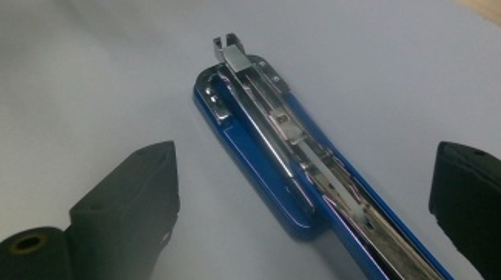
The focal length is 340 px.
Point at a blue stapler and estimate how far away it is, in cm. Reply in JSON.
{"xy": [318, 196], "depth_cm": 15.9}
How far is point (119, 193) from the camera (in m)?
0.071
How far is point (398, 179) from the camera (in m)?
0.198
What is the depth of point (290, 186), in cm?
17.7
